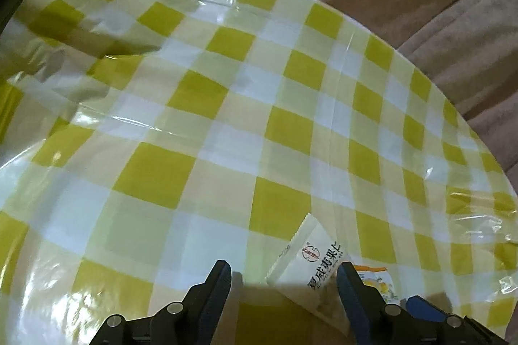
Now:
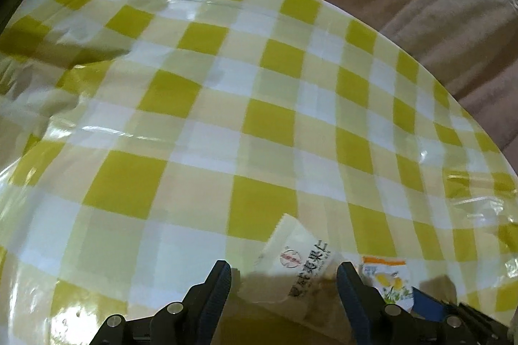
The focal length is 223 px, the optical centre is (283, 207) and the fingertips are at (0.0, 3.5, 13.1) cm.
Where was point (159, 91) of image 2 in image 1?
[188, 90]
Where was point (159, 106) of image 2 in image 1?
[187, 105]
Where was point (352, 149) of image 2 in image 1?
[363, 160]
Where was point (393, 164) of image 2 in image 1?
[400, 178]
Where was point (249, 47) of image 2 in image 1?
[275, 56]
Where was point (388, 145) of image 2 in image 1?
[396, 159]
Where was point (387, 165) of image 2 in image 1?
[394, 178]
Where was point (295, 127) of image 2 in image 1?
[312, 136]
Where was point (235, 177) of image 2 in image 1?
[257, 179]
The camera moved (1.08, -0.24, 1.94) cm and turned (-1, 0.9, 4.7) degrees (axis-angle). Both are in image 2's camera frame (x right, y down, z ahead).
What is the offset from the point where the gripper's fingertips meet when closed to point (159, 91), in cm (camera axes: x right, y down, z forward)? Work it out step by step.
Match in image 1: (188, 90)
Lens distortion: too large to triangulate
Estimated depth ≈ 18.3 cm
Right of the camera ≈ -12.9 cm
Down from the camera ≈ -12.1 cm
Offset = (right, down, depth) - fingertips = (-12.9, -12.1, 18.3) - (0.0, 3.5, 13.1) = (-12.9, -15.6, 5.2) cm
Between the fingers? no
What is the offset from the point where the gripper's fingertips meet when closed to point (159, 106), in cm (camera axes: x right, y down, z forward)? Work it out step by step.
Match in image 1: (187, 105)
Lens distortion: too large to triangulate
Estimated depth ≈ 17.9 cm
Right of the camera ≈ -12.3 cm
Down from the camera ≈ -10.0 cm
Offset = (right, down, depth) - fingertips = (-12.3, -10.0, 17.9) - (0.0, 3.5, 13.1) = (-12.3, -13.5, 4.8) cm
Between the fingers? no
